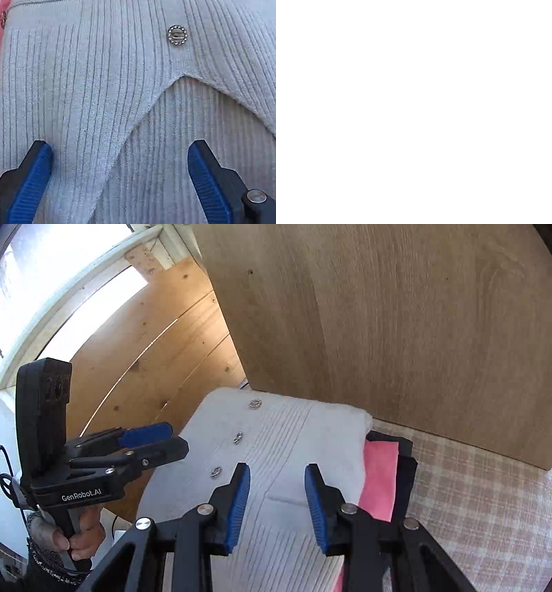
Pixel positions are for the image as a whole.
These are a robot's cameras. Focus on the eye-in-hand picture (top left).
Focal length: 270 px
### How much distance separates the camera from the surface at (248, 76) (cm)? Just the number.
13.1

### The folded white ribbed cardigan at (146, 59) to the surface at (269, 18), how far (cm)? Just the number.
8.7

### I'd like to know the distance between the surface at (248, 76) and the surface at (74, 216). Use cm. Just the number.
10.9

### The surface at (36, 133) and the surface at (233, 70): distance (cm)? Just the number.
10.2

